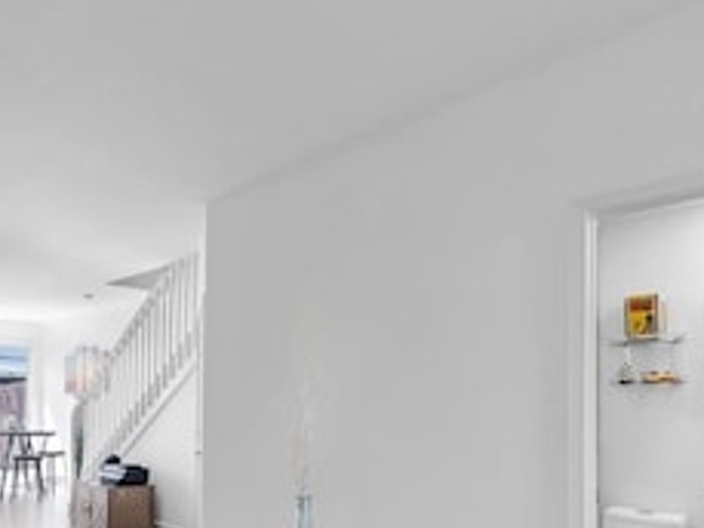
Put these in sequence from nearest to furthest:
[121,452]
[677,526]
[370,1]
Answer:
1. [370,1]
2. [677,526]
3. [121,452]

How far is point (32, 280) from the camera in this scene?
6.26 metres

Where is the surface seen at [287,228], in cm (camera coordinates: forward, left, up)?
(387, 46, 16)

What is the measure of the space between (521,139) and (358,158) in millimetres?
878

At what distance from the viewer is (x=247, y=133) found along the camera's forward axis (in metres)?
3.42

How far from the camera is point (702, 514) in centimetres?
376

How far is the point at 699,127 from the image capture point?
2.69 meters

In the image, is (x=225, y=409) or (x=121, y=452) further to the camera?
(x=121, y=452)

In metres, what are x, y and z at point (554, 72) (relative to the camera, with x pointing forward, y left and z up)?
(3.04, -0.72, 0.70)

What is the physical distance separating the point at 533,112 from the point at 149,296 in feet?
16.0

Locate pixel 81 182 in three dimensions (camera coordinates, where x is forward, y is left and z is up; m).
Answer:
(3.83, 1.74, 0.48)

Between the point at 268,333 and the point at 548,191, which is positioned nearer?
the point at 548,191

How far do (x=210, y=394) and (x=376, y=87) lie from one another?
84.9 inches

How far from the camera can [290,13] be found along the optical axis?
2529 millimetres

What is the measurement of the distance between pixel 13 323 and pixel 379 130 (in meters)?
7.35

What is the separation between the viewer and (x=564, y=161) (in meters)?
2.93

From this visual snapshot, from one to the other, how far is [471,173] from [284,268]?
1.20m

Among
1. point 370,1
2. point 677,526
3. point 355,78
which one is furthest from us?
point 677,526

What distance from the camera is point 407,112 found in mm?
3369

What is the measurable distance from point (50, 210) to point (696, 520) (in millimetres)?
4414

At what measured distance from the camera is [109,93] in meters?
2.88

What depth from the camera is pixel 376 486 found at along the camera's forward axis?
312cm

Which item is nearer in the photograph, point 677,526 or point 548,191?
point 548,191
